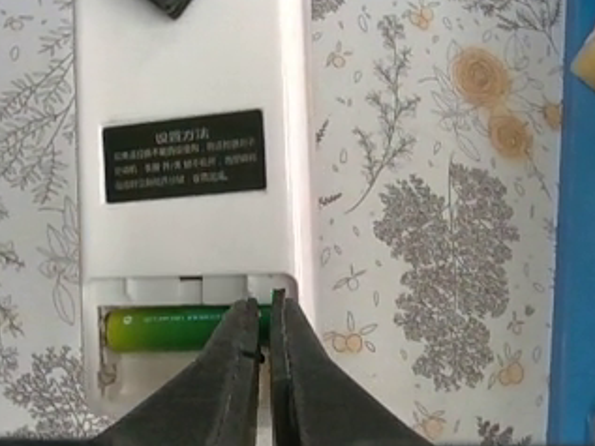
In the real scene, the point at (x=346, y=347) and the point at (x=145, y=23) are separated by 26.1 centimeters, point to point.
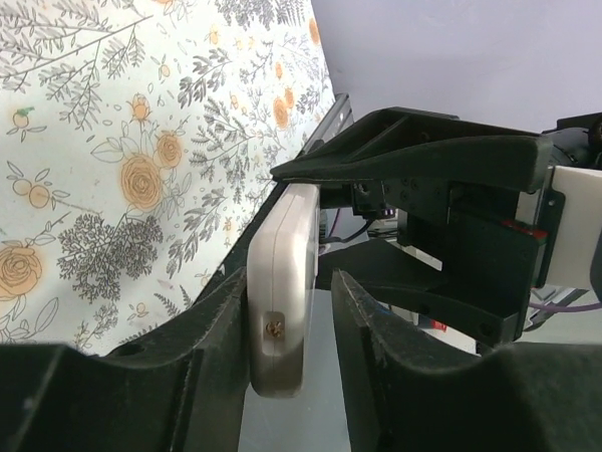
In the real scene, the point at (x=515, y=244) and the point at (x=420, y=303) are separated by 5.5 centimeters, point to point.
